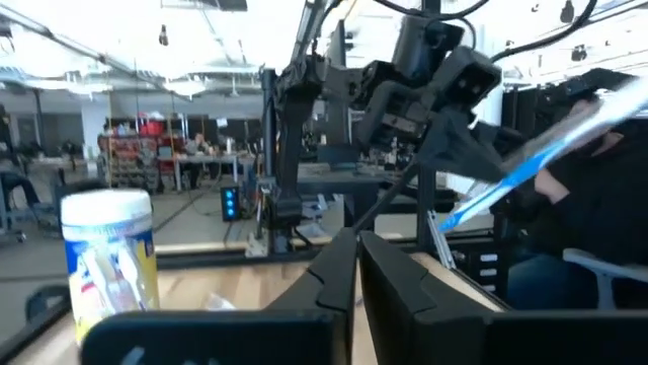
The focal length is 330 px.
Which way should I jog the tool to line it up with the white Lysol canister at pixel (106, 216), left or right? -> Left.
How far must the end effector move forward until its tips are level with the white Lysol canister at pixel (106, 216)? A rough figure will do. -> About 29cm.
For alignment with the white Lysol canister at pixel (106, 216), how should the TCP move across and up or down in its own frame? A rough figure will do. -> 30cm left, 13cm down.
